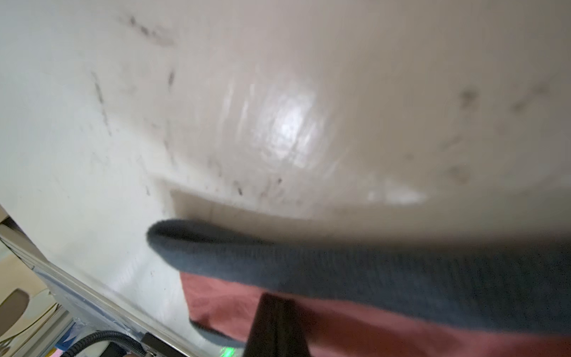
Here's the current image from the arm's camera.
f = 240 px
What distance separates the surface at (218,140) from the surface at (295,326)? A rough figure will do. about 6 centimeters
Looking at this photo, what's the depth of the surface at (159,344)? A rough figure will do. about 28 centimeters
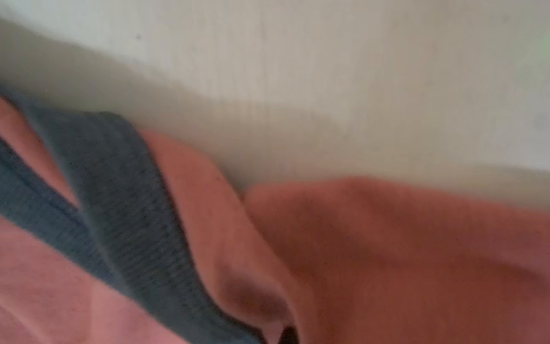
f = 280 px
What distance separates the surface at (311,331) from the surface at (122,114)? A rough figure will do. about 8 centimeters
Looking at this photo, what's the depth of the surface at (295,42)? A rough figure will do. about 6 centimeters
